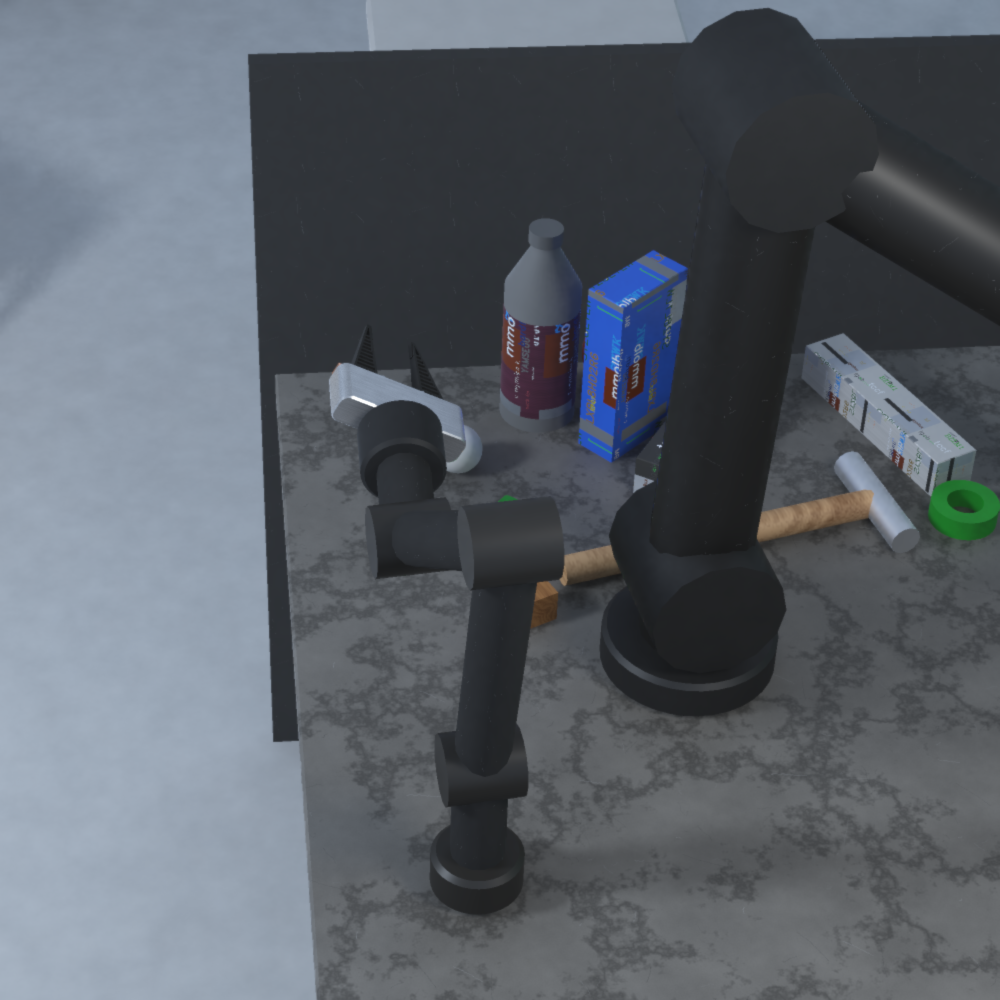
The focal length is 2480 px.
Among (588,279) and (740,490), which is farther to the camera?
(588,279)

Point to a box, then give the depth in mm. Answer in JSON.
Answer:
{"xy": [887, 413], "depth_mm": 2196}

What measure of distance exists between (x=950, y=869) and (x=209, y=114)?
2.583 meters

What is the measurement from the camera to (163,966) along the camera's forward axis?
2.716 meters

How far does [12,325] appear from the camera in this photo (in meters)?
3.629

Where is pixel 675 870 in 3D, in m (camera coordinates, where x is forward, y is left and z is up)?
(1.822, -0.129, -0.273)

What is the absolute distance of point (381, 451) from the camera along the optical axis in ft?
5.881

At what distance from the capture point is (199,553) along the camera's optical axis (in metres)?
3.250

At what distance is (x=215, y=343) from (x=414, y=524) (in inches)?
77.84

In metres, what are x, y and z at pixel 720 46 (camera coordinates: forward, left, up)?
(1.675, -0.149, 0.307)

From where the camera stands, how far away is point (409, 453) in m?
1.795

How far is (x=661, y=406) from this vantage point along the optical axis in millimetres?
2210

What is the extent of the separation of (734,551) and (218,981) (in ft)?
3.514

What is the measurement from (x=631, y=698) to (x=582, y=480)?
279 millimetres

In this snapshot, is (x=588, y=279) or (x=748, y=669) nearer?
(x=748, y=669)

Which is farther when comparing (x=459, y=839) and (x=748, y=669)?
(x=748, y=669)

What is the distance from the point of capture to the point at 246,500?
3.337 m

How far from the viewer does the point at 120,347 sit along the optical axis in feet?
11.797
